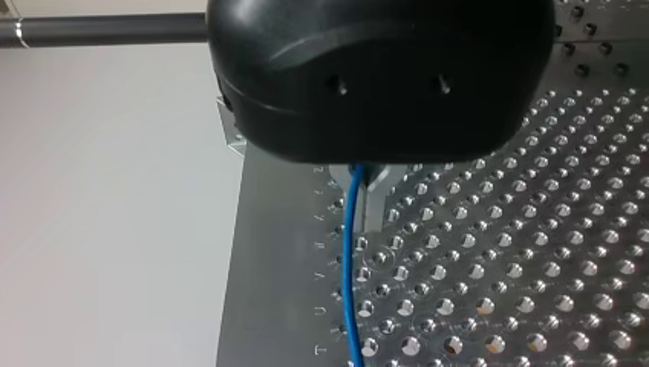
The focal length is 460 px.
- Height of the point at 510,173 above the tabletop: 0 centimetres
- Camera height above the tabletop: 22 centimetres
